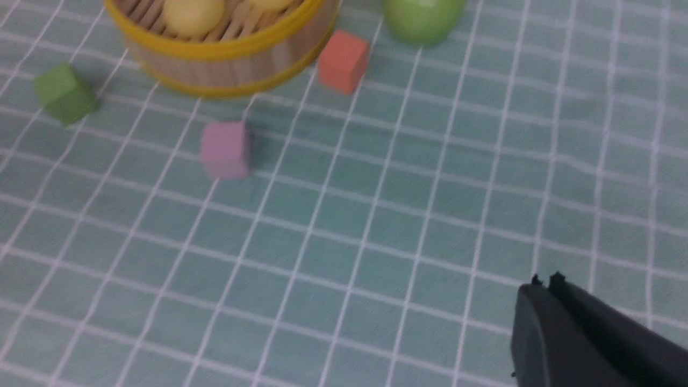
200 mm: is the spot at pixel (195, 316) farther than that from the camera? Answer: yes
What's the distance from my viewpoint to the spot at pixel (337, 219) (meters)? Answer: around 0.424 m
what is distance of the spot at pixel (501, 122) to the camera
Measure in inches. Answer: around 18.1 in
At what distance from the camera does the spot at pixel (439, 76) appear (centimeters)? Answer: around 49.4 cm
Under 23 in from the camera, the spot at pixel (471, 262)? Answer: yes
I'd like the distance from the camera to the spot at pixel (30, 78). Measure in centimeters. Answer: around 54.3 cm
